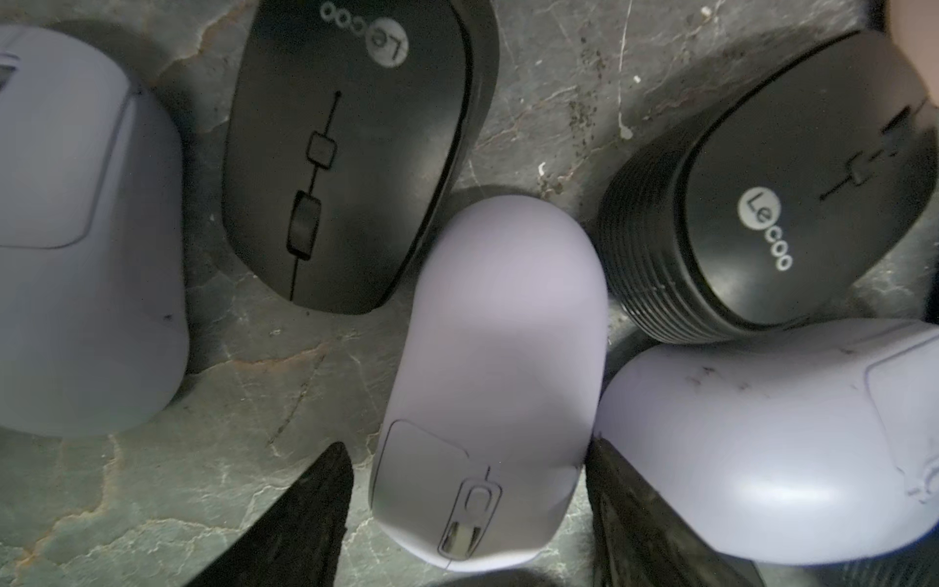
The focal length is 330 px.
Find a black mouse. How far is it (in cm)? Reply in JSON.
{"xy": [367, 82], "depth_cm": 7.5}
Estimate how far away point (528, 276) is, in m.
0.08
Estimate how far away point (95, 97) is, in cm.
8.1
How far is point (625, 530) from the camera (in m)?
0.07
